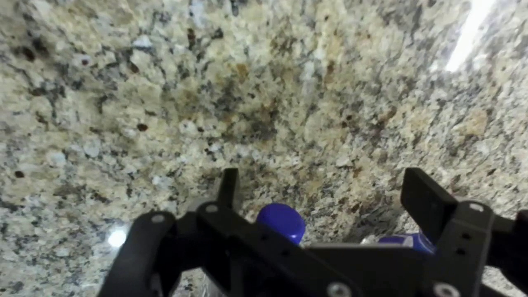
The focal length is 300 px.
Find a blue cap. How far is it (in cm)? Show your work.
Pixel: (279, 217)
Opposite edges: (262, 207), (304, 231)
Size in pixels = sqrt((304 - 262)**2 + (231 - 207)**2) = 48 px
Real size ~ 2.9 cm
Distance = focal length * real size / size in pixels = 300 * 2.9 / 48 = 18.1 cm
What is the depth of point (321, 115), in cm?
19.0
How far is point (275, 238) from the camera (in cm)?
9.0
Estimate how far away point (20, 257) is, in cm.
20.5
